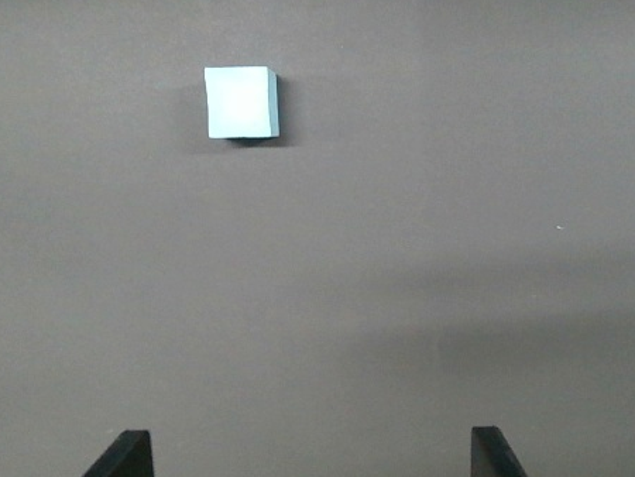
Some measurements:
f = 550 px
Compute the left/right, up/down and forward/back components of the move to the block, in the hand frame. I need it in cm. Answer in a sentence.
Your fingertips get to the block if you move the hand 8.6 cm left, 18.1 cm up and 34.4 cm forward.
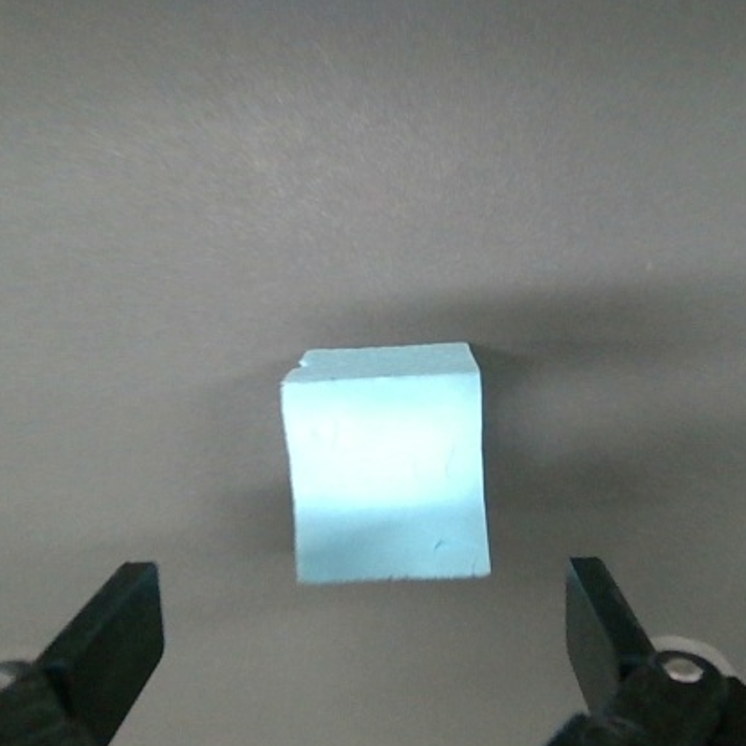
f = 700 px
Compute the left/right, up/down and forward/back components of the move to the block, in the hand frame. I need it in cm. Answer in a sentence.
Your fingertips get to the block if you move the hand 0.3 cm right, 3.8 cm up and 3.2 cm forward.
